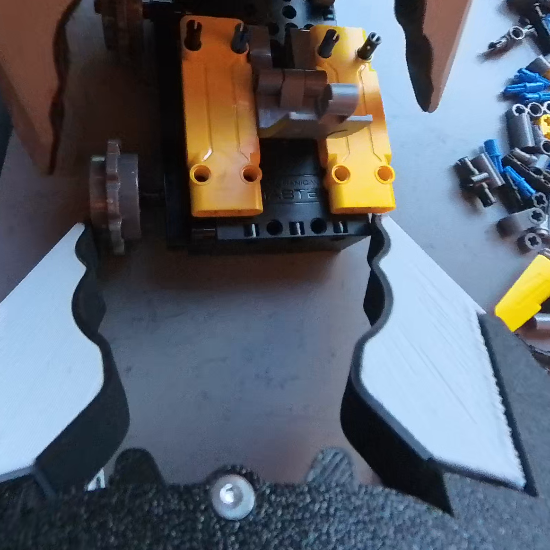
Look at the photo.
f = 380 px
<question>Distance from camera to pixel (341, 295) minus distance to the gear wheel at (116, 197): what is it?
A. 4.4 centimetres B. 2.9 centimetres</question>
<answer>A</answer>
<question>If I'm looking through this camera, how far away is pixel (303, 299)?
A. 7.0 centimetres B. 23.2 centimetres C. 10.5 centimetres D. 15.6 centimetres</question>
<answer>D</answer>
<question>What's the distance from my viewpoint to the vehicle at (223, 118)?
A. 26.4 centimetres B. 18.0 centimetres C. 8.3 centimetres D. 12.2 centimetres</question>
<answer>D</answer>
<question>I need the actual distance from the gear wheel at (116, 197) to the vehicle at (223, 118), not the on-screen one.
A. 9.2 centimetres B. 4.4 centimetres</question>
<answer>B</answer>
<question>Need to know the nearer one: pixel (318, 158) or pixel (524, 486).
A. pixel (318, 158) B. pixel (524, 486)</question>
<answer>B</answer>
